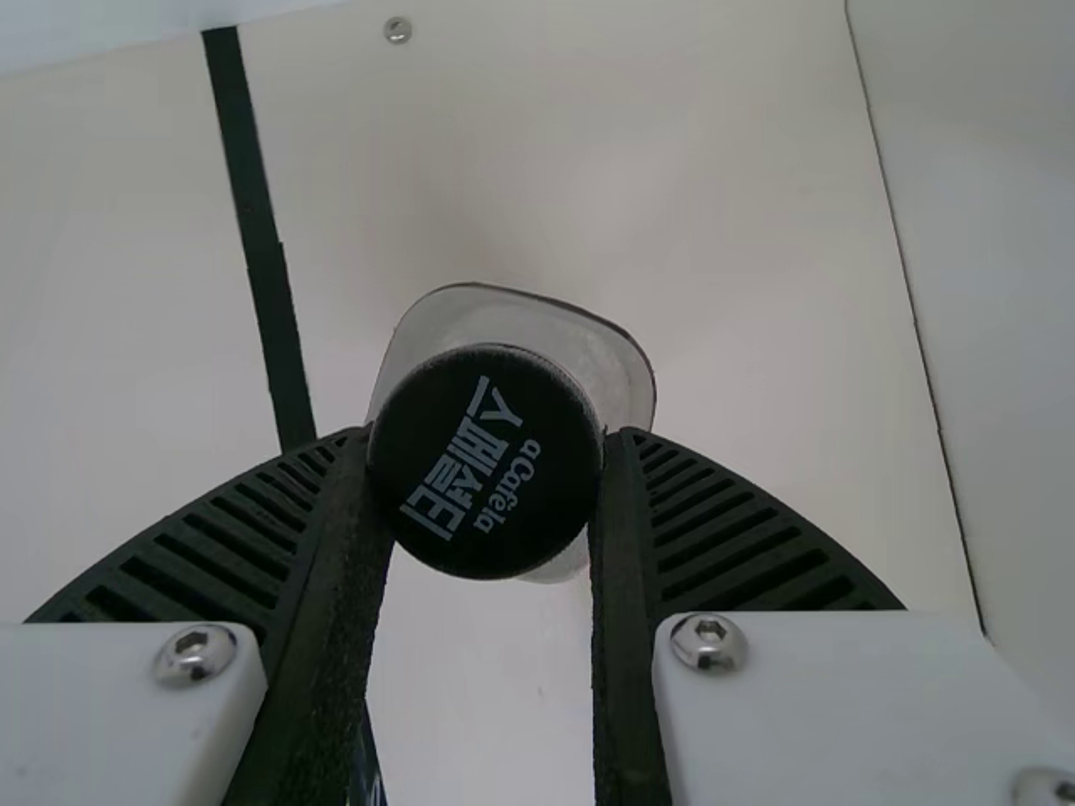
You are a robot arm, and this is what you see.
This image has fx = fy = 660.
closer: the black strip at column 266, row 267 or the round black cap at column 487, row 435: the round black cap
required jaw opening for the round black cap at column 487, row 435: 4cm
